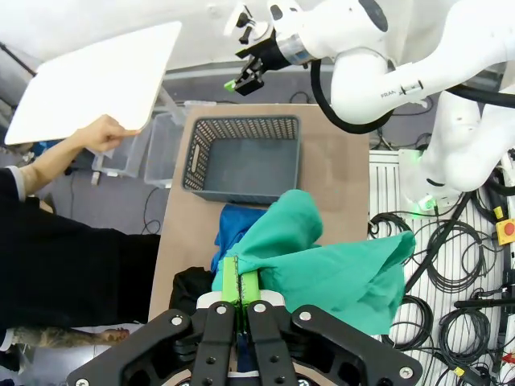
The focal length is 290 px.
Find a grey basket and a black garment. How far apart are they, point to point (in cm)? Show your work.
Grey basket: pixel (242, 158), depth ≈ 87.2 cm
Black garment: pixel (191, 283), depth ≈ 66.5 cm
Gap across the image ≈ 34.0 cm
Depth gap = 87.2 − 66.5 = 20.7 cm
Total distance = √(gap across the image² + depth gap²) = √(34.0² + 20.7²) = 39.8 cm
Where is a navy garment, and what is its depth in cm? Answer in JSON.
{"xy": [236, 219], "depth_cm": 74.8}
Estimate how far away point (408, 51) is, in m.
1.56
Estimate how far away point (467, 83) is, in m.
1.61
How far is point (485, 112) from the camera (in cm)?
41.6
